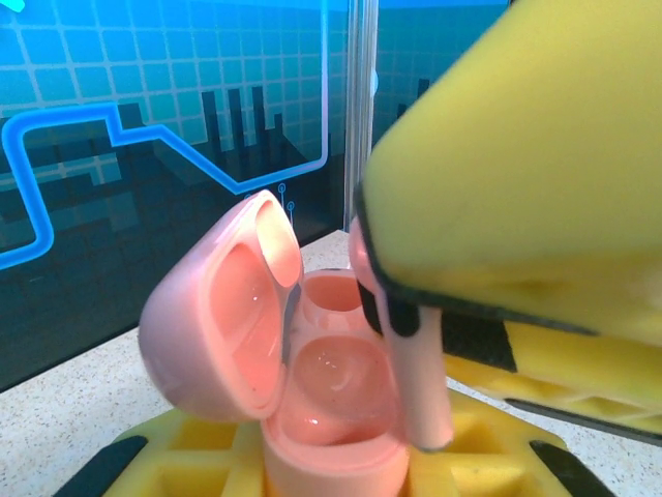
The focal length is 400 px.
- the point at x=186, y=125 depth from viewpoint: 541mm.
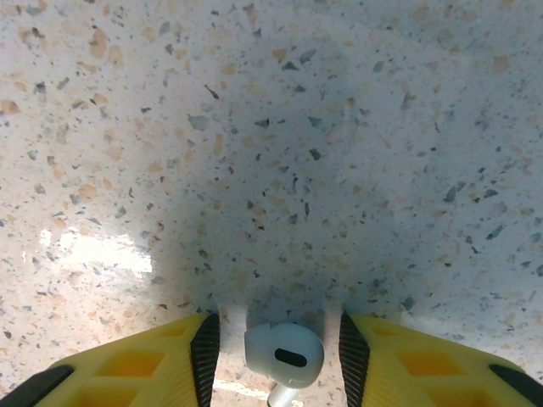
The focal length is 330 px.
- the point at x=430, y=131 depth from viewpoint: 75mm.
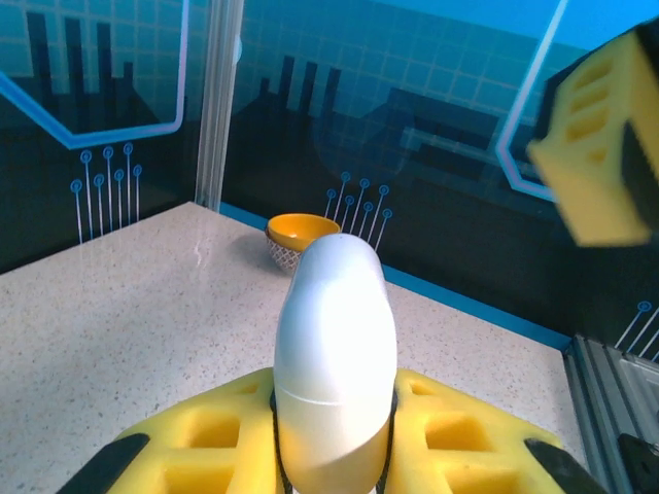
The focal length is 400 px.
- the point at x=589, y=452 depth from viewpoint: 452mm.
